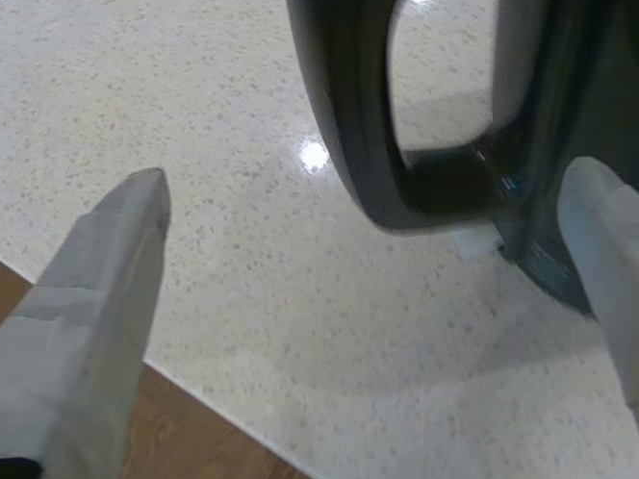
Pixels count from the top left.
<question>Quick one: depth of the spot at <533, 127>?
A. 11 centimeters
B. 18 centimeters</question>
<answer>B. 18 centimeters</answer>
<question>Which one is closer to the lens, the spot at <186, 417> or the spot at <546, 292>, in this image?
A. the spot at <546, 292>
B. the spot at <186, 417></question>
<answer>A. the spot at <546, 292></answer>
<question>Judging from the image, how far is the spot at <322, 252> from the spot at <76, 155>?
A. 18 centimeters
B. 28 centimeters</question>
<answer>A. 18 centimeters</answer>
<question>How far apart, point to point, are the spot at <546, 292> and the spot at <186, 417>?
A. 48 centimeters
B. 421 centimeters
C. 99 centimeters
D. 204 centimeters</question>
<answer>C. 99 centimeters</answer>
<question>How far away does the spot at <203, 9> sit from the point where this was shot?
A. 17 centimeters
B. 40 centimeters
C. 26 centimeters</question>
<answer>B. 40 centimeters</answer>
